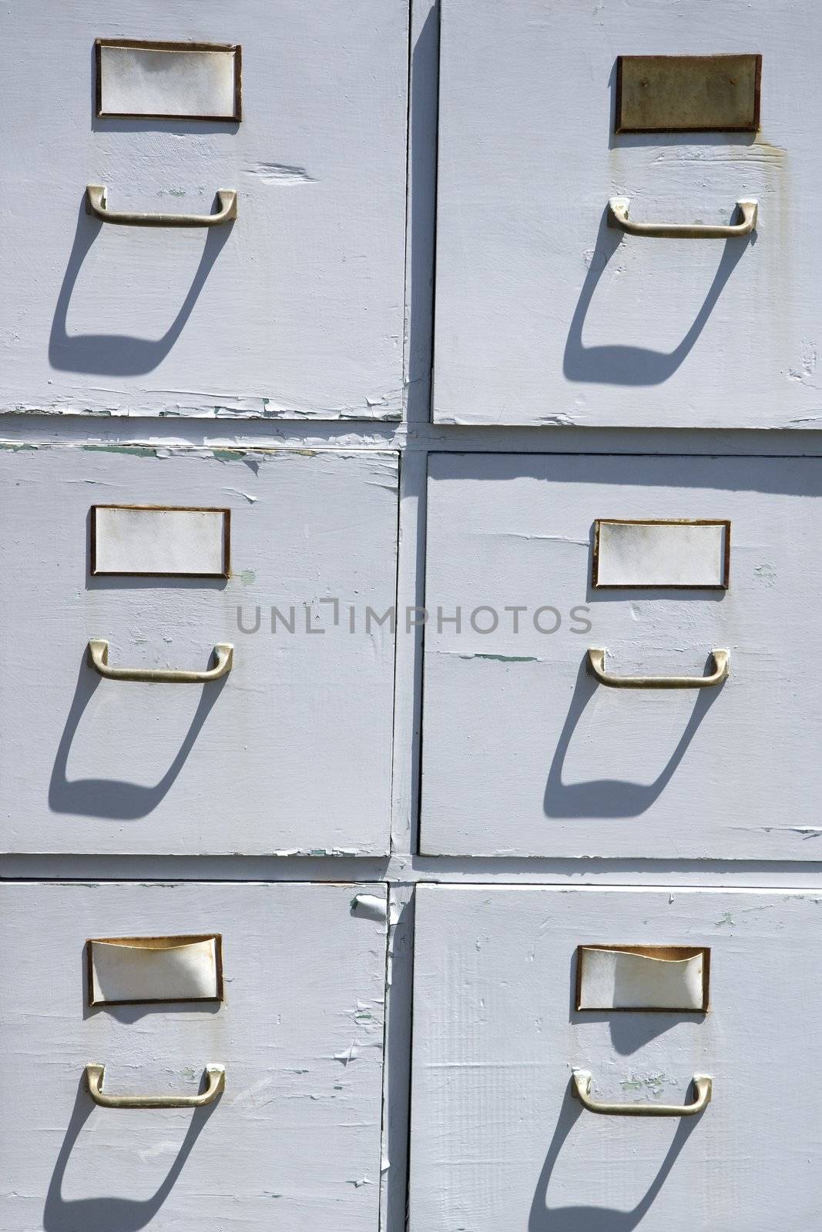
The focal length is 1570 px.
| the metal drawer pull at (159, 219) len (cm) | 9.0 |
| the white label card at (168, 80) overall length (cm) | 8.5 |
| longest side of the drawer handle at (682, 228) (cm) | 9.0 |
